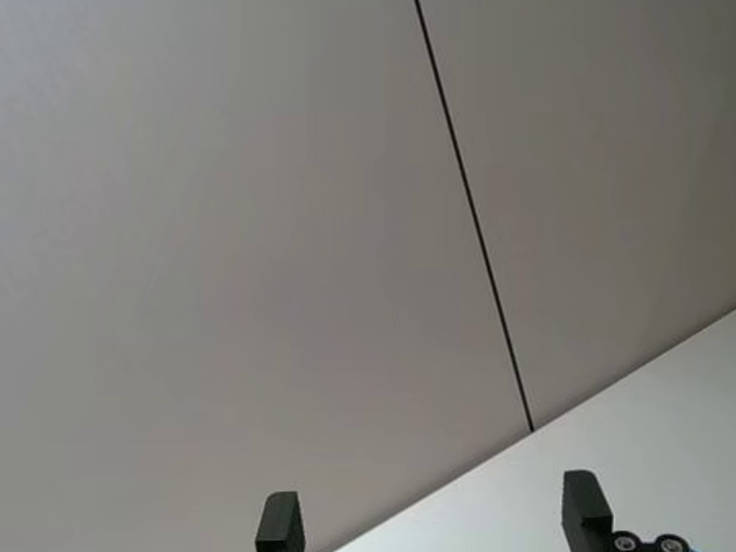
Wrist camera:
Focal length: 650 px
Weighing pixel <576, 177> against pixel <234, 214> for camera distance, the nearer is pixel <234, 214>.
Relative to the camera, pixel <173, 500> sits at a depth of 18.4 inches.
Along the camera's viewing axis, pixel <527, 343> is 23.0 inches out.
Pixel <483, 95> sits 21.2 inches from the camera.
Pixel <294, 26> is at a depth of 18.6 inches.
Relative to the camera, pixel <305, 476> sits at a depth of 19.9 inches.
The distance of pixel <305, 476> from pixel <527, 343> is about 9.1 inches.
